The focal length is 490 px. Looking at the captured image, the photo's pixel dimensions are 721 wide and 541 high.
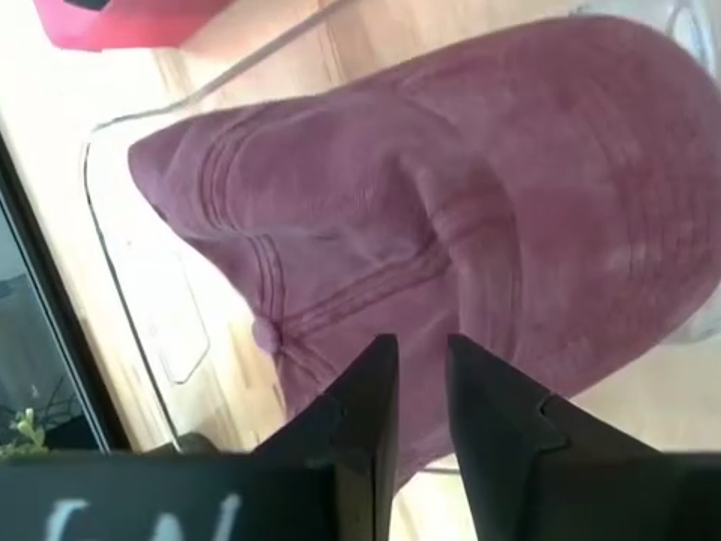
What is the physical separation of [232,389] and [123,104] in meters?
0.237

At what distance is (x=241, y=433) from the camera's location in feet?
1.263

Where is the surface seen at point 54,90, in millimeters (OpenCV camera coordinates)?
(-266, -157, 433)

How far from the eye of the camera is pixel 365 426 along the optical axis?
65 mm

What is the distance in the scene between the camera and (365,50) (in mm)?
261

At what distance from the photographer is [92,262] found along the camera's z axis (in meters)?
0.453

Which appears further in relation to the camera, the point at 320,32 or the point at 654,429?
the point at 320,32

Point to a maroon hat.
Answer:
(497, 226)

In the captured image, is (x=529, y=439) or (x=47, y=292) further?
(x=47, y=292)

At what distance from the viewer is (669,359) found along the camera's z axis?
20.8 centimetres

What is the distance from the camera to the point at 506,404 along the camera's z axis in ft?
0.228

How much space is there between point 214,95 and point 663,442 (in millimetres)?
329

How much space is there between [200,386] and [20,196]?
0.278m

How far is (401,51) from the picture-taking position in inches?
9.87

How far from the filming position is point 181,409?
1.393 ft

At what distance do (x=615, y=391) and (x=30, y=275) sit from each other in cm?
51.2

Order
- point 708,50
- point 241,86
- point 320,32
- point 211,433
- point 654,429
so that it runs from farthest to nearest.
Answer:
point 211,433, point 241,86, point 320,32, point 654,429, point 708,50

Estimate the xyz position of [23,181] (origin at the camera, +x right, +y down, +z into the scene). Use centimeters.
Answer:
(-33.3, -8.8, 49.1)
